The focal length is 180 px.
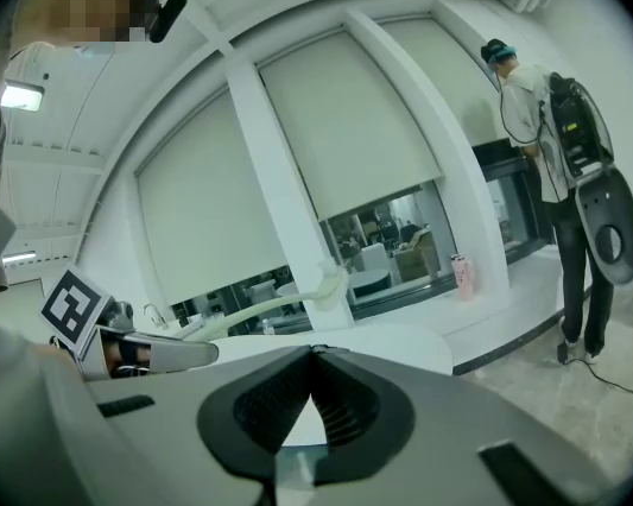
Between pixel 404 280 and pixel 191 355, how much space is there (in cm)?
124.7

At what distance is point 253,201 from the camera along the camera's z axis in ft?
3.681

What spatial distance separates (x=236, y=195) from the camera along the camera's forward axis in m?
1.148

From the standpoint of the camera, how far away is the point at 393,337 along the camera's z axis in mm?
742

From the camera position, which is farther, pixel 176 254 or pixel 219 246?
pixel 176 254

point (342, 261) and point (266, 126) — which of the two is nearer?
point (266, 126)

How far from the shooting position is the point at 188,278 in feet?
4.416

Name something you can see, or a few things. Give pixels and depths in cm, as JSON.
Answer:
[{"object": "pink bottle", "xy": [461, 274], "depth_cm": 79.8}]

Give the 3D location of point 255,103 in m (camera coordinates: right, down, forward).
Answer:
(-0.374, -0.947, 0.916)

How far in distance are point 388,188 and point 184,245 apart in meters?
1.599

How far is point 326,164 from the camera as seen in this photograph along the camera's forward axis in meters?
1.010

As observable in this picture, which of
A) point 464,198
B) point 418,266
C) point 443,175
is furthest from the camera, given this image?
point 418,266

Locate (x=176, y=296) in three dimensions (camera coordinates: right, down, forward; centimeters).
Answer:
(-133.8, 41.0, 142.0)

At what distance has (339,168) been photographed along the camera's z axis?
3.264ft

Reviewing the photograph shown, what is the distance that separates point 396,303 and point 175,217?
1900 millimetres

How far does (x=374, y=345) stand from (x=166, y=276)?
1.866 metres

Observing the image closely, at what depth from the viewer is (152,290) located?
138.8 centimetres

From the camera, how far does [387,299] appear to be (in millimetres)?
1158
